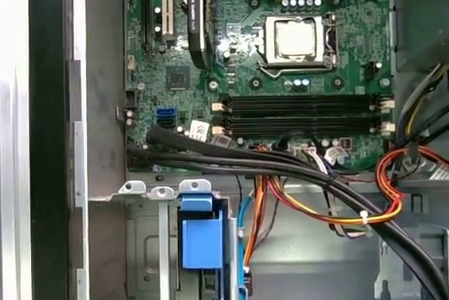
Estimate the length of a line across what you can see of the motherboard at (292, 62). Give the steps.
True size ≈ 24.4 cm
Edges: (125, 62), (389, 62)
Size in pixels = 389 − 125 = 264 px
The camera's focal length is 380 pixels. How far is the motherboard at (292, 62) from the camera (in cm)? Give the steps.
Distance = focal length × true size / size in pixels = 380 × 24.4 / 264 = 35.1 cm
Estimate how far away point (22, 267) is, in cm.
36.3
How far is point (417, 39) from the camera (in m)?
0.31
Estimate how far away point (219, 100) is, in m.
0.34
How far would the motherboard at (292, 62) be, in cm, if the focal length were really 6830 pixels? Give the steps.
Distance = focal length × true size / size in pixels = 6830 × 24.4 / 264 = 631.3 cm
